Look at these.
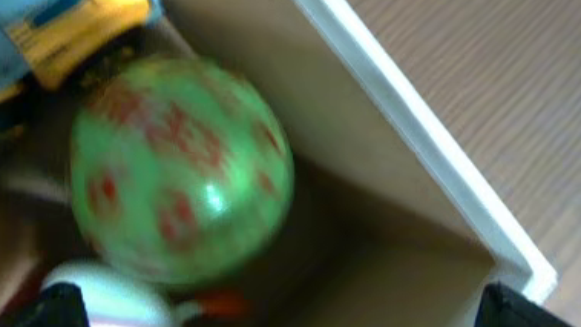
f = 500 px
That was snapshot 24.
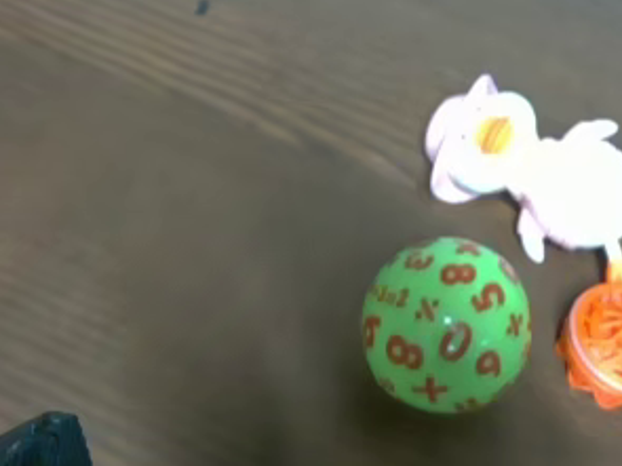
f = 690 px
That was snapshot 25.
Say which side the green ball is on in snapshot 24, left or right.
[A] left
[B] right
[A]
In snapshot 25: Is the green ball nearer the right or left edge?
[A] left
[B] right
[B]
